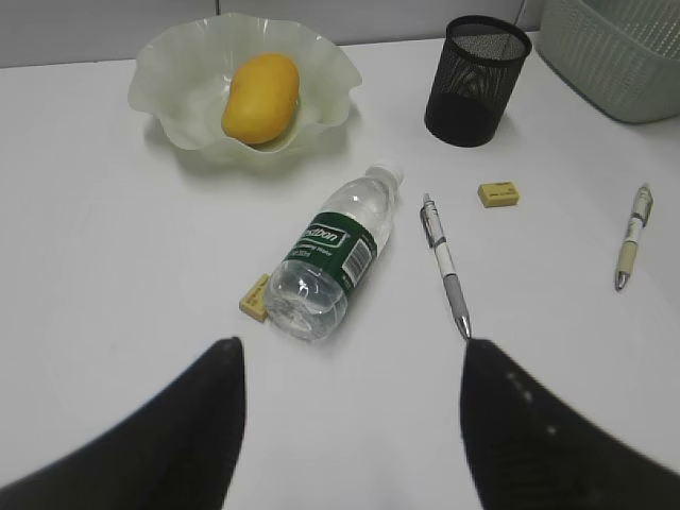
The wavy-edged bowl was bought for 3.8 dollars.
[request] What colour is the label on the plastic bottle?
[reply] The label on the bottle is green.
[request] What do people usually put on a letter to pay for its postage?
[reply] A postage stamp
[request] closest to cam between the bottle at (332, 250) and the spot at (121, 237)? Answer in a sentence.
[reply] The closer one is the bottle at (332, 250).
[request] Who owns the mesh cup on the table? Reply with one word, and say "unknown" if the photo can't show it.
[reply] Unknown
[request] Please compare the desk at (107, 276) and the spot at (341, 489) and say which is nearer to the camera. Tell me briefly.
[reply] Should be the spot at (341, 489).
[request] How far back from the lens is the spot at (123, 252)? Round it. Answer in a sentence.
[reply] The spot at (123, 252) sits about 17 inches away.
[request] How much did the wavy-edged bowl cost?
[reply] The wavy-edged bowl cost 3.8 dollars.
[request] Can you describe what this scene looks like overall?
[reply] A plastic bottle lies on its side on a tabletop, with two pens and two small blocks scattered around it. Behind them are a wavy-edged bowl holding a rounded fruit-like object, a mesh cup and part of a basket. Two dark gripper fingers reach in from the bottom of the view.
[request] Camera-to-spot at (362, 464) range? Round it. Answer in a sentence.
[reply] The spot at (362, 464) sits about 13 inches away.
